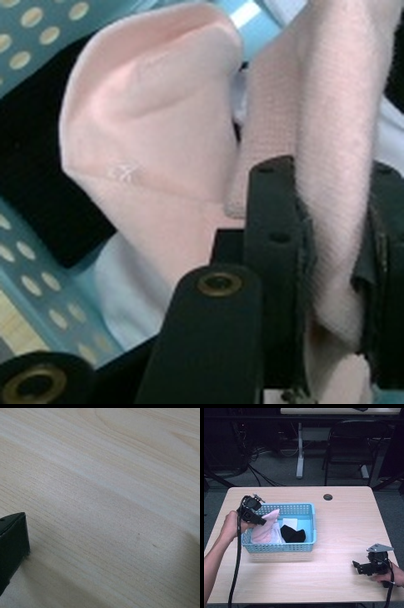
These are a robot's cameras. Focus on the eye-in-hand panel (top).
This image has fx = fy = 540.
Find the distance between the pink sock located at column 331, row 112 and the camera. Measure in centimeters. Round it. 9
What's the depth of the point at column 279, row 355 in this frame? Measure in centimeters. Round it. 8
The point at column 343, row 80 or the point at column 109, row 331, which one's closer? point at column 343, row 80
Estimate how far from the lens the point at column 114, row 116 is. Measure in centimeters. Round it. 19
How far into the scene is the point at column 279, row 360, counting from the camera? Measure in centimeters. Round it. 8
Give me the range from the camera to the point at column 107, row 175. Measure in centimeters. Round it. 18
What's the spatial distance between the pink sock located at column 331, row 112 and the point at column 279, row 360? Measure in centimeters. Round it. 4
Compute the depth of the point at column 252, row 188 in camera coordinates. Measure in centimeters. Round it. 10
